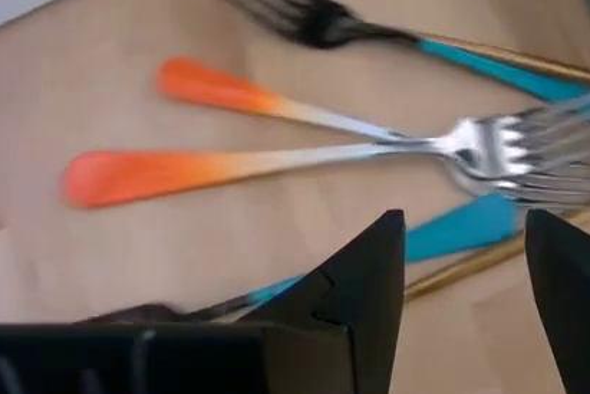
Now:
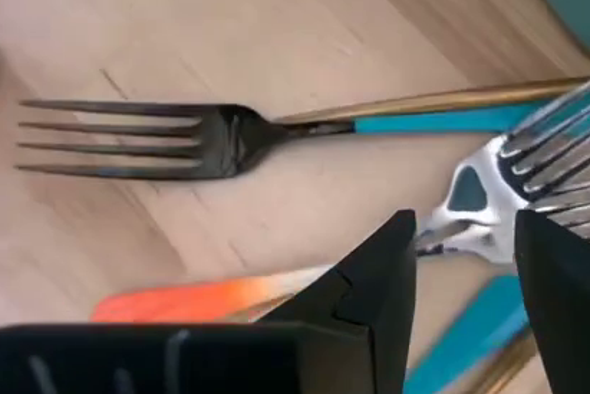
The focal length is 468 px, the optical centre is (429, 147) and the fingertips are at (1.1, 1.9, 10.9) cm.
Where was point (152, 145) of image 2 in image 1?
[274, 3]
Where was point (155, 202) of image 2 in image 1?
[254, 39]
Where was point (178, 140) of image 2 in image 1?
[292, 8]
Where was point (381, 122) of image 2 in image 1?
[440, 48]
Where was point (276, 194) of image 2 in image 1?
[338, 70]
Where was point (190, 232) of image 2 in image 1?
[268, 69]
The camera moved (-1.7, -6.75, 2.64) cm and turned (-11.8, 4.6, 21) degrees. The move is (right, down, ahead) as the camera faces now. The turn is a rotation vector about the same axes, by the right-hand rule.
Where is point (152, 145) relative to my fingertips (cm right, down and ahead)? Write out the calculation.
In image 1: (274, 3)
Lens distortion: small
Corrected for the turn = (274, 3) rotated by (11.8, -4.6, -21) degrees = (152, -33)
Disparity in y = -33 - 145 = -178 px
Pixels from centre = -33 - 147 = -180 px
Depth = (focal length * move down - pixels from centre * move ahead) / disparity = (468 * (-6.75) - (-180) * 2.64) / (-178) = (-3159 - (-475.2)) / (-178) = -2683.8 / (-178) = 15.1 cm
Right of the camera = (x - centre x) * depth / focal length = (152 - 429) * 15.1 / 468 = -8.9 cm
Down from the camera = (y - centre y) * depth / focal length = (145 - 147) * 15.1 / 468 = -0.1 cm
From the fingertips = (right, down, depth) - fingertips = (-8.9, -0.1, 15.1) - (1.1, 1.9, 10.9) = (-10.0, -2.0, 4.2) cm
Would the fingertips close on that exact spot? no
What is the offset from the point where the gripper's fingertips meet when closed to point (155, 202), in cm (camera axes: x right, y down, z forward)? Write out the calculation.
In image 1: (254, 39)
Lens distortion: small
Corrected for the turn = (254, 39) rotated by (11.8, -4.6, -21) degrees = (150, 13)
Disparity in y = 13 - 202 = -189 px
Pixels from centre = 13 - 147 = -134 px
Depth = (focal length * move down - pixels from centre * move ahead) / disparity = (468 * (-6.75) - (-134) * 2.64) / (-189) = (-3159 - (-353.76)) / (-189) = -2805.24 / (-189) = 14.8 cm
Right of the camera = (x - centre x) * depth / focal length = (155 - 429) * 14.8 / 468 = -8.7 cm
Down from the camera = (y - centre y) * depth / focal length = (202 - 147) * 14.8 / 468 = 1.7 cm
From the fingertips = (right, down, depth) - fingertips = (-8.7, 1.7, 14.8) - (1.1, 1.9, 10.9) = (-9.8, -0.2, 3.9) cm
Would the fingertips close on that exact spot? no
